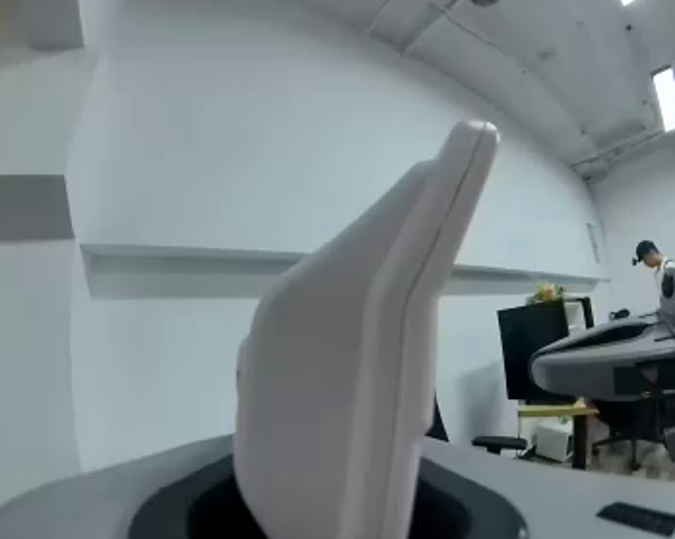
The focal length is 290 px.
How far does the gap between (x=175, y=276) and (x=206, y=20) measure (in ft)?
4.241

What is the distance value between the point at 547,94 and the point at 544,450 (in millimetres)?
3203

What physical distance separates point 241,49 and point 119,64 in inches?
22.70

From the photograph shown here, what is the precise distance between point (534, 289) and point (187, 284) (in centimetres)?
257.6

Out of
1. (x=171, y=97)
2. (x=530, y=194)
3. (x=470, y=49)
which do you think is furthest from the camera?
(x=530, y=194)

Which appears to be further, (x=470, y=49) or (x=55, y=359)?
(x=470, y=49)

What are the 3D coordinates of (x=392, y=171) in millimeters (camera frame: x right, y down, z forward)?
(285, -504, 1463)

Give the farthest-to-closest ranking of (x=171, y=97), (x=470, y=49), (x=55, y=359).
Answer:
(x=470, y=49) > (x=171, y=97) > (x=55, y=359)

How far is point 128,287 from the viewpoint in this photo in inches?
35.12

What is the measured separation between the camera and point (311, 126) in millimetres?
1273

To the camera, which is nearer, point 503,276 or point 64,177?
point 64,177

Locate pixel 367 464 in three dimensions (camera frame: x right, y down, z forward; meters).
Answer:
(0.007, 0.043, 0.058)

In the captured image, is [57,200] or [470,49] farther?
[470,49]

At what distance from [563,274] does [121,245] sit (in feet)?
10.425

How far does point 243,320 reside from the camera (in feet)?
3.524

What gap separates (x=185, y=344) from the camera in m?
0.946

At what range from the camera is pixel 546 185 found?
2672 millimetres

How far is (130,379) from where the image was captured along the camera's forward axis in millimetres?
820

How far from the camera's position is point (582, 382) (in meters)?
0.148

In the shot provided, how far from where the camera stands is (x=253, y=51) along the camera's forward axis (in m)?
1.230

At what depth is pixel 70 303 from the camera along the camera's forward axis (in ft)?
2.113

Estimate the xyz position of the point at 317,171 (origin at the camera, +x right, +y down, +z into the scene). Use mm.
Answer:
(-84, -419, 1217)

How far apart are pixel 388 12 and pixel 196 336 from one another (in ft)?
7.511
